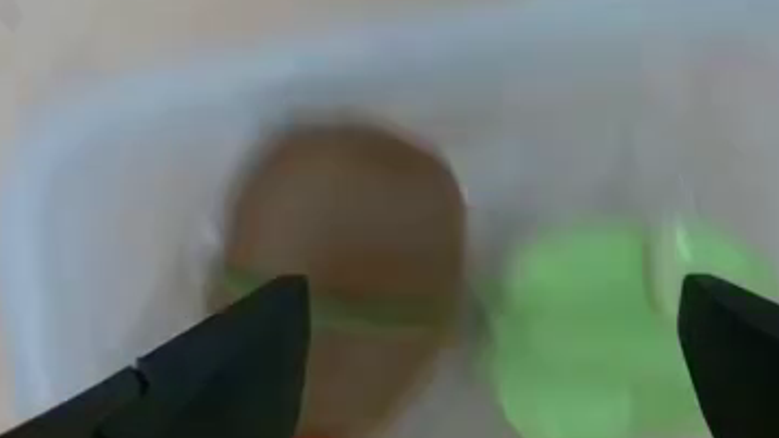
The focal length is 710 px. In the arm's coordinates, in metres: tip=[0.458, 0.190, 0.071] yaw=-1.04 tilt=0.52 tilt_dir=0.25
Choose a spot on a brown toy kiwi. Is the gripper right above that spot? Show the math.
Brown toy kiwi: pixel (349, 212)
Where the gripper would land: (468, 309)
Error right in the image ~ -0.023 m
Error up in the image ~ 0.018 m
Image right, in the arm's axes = (cos(yaw), sin(yaw)) = (cos(-1.04), sin(-1.04)) = (0.506, -0.862)
Image up, in the arm's axes = (-sin(yaw), cos(yaw)) = (0.862, 0.506)
Move = error right * image right + error up * image up = -0.023 * (0.506, -0.862) + 0.018 * (0.862, 0.506) = (0.004, 0.029) m
Goal = tip + move = (0.458, 0.190) + (0.004, 0.029) = (0.462, 0.219) m
Distance to move = sqrt(0.004**2 + 0.029**2) = 0.029 m
Lined up (within 0.02 m)? 0.029 >= 0.02, so no
